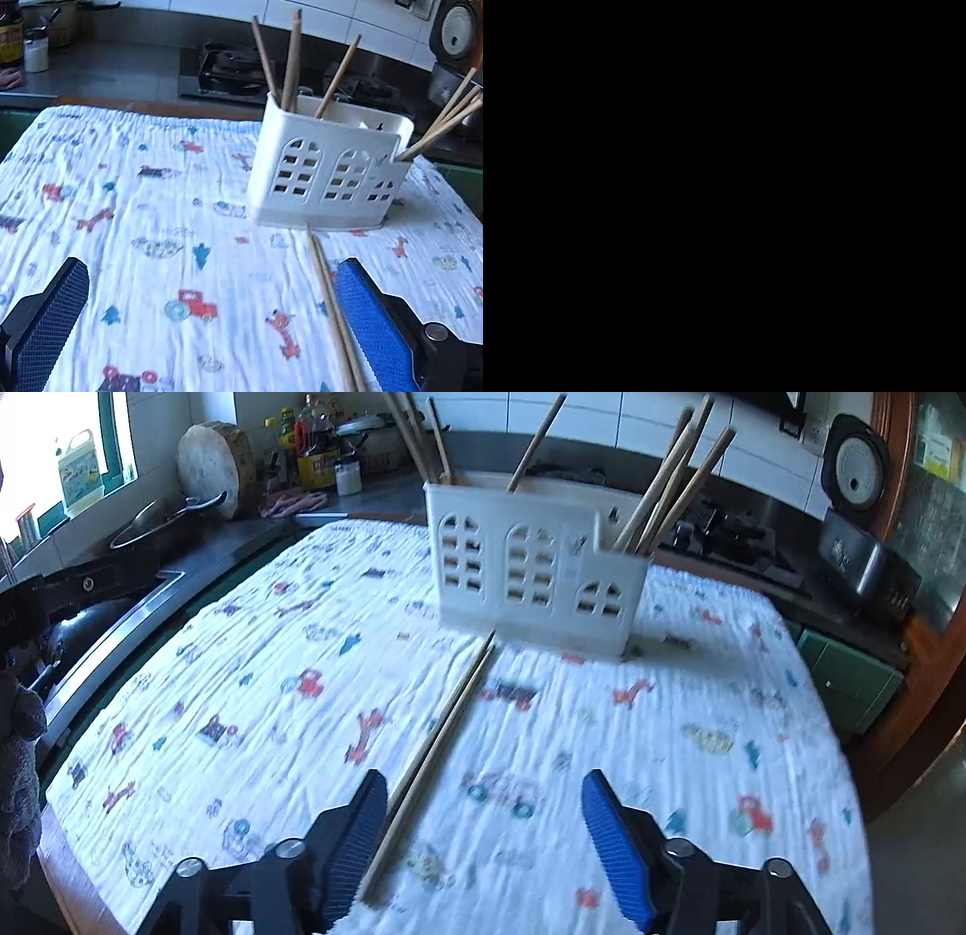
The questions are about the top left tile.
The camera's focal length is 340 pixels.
In camera coordinates, the crinkled printed cloth at x=155, y=233 has a depth of 0.349 m.
The distance from the camera to the glossy white plastic caddy at x=323, y=167 is 0.357 m.
The real-world distance between point x=55, y=348 and the glossy white plastic caddy at x=323, y=167 is approximately 0.321 m.
Point x=68, y=153 is at a depth of 0.428 m.
Looking through the camera, point x=54, y=252 is about 0.291 m away.
From where the picture was taken, point x=55, y=348 is about 0.079 m away.
Relative to the camera, point x=347, y=300 sits at a depth of 0.109 m.
